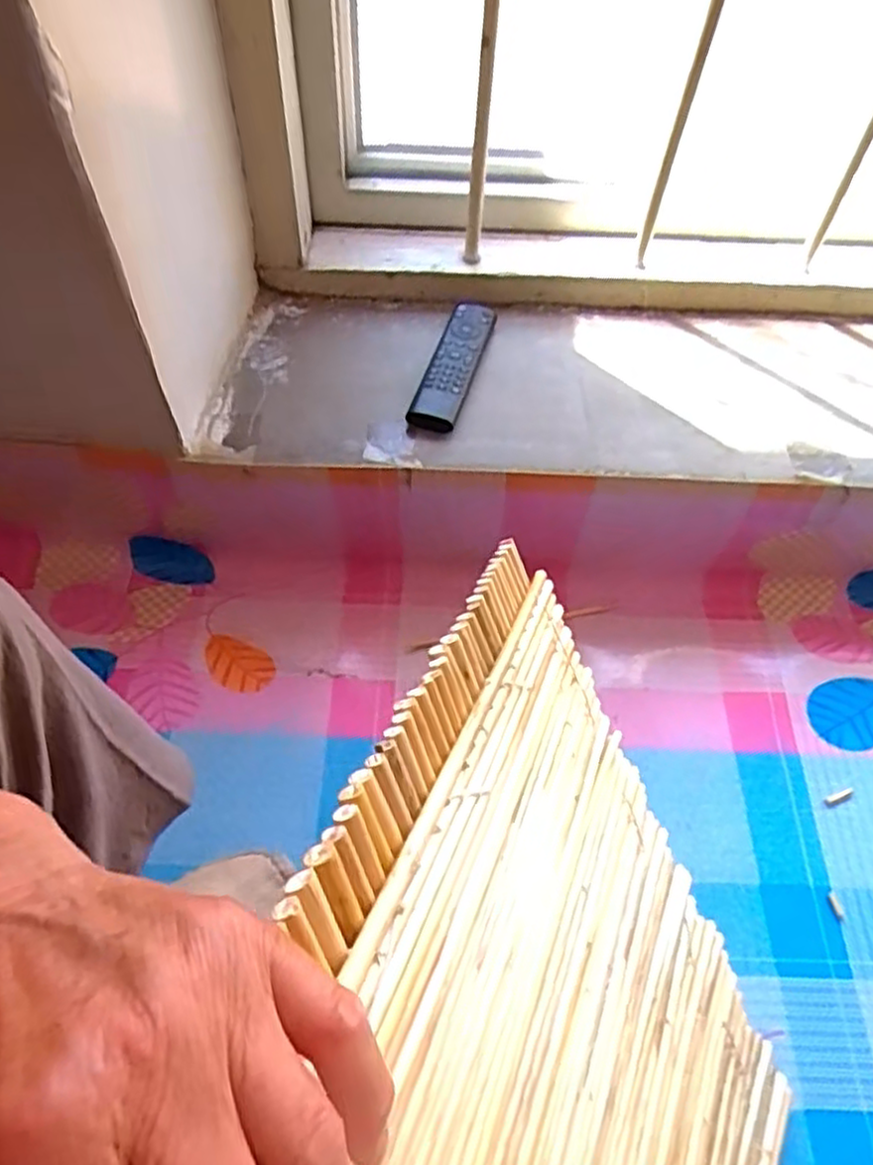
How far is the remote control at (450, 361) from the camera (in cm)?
69.7
